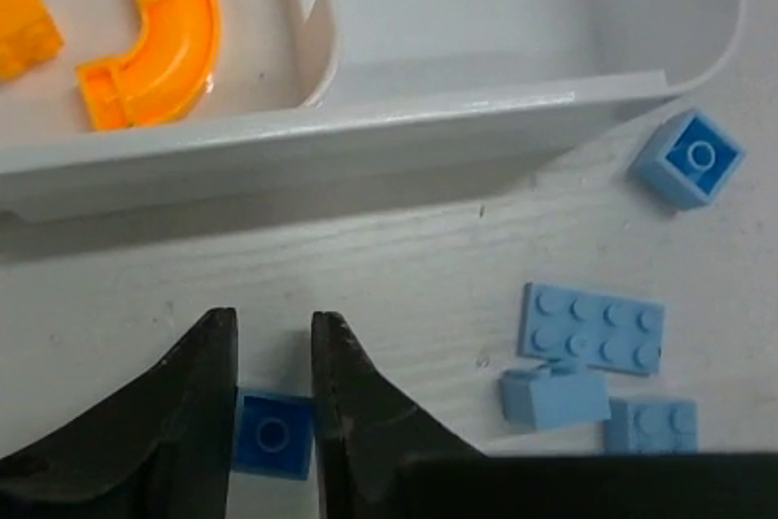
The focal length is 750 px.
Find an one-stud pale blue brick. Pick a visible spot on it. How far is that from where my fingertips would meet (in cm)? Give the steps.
Where the fingertips would meet: at (285, 327), depth ≈ 14.9 cm
One-stud pale blue brick: at (688, 158), depth ≈ 16.3 cm
Forward = object depth - fingertip depth = 16.3 - 14.9 = 1.4 cm
Right of the fingertips ≈ 8.7 cm
Down from the fingertips ≈ -3.5 cm
Distance = sqrt(forward^2 + right^2 + down^2) = sqrt(1.4^2 + 8.7^2 + (-3.5)^2) = 9.5 cm
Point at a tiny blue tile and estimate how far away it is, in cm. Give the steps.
Location: (275, 425)
Edge pixels: (267, 476), (278, 394)
Size in pixels = sqrt((278 - 267)^2 + (476 - 394)^2) = 83 px
Physical size ≈ 1.7 cm
Depth = focal length * physical size / size in pixels = 750 * 1.7 / 83 = 15.4 cm
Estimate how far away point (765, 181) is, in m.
0.177
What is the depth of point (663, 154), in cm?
16.3
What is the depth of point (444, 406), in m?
0.161
